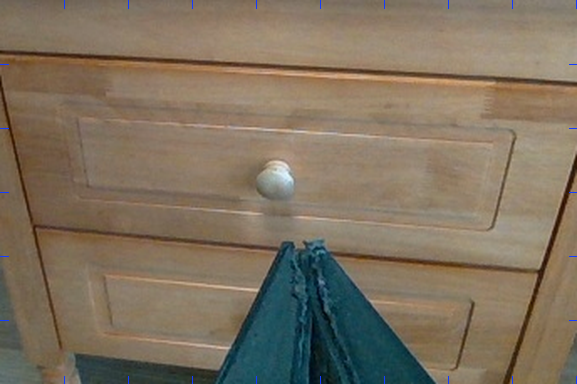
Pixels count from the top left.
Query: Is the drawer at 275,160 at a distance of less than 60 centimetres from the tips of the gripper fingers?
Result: yep
